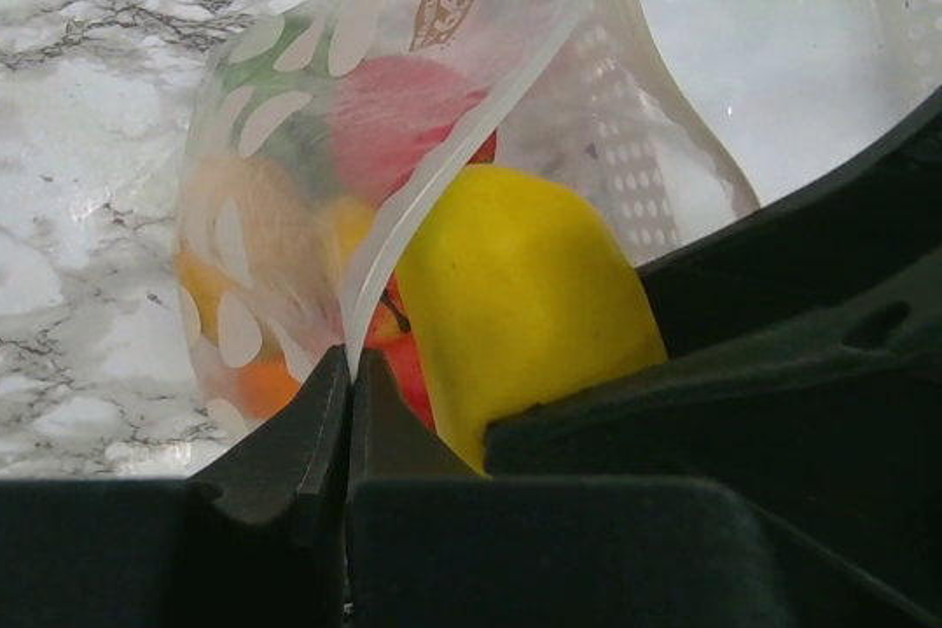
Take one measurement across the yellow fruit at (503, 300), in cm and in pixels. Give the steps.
Actual span ≈ 5.3 cm
Edges: (420, 352), (613, 234)
Span in pixels = sqrt((613 - 420)^2 + (352 - 234)^2) = 226 px
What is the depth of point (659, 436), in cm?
11.6
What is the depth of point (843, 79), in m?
0.401
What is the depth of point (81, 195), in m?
0.359
